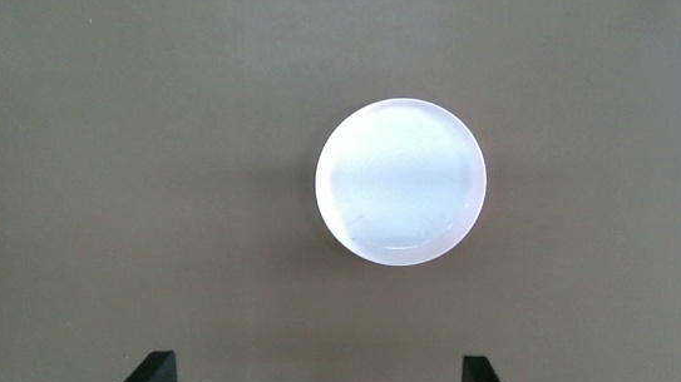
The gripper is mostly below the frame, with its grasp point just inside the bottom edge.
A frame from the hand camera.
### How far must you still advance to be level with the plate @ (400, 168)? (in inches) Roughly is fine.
Around 15 in to go.

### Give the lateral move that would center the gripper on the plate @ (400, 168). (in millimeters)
Should be 65 mm to the right.

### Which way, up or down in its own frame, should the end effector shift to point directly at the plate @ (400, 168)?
The gripper should go up.

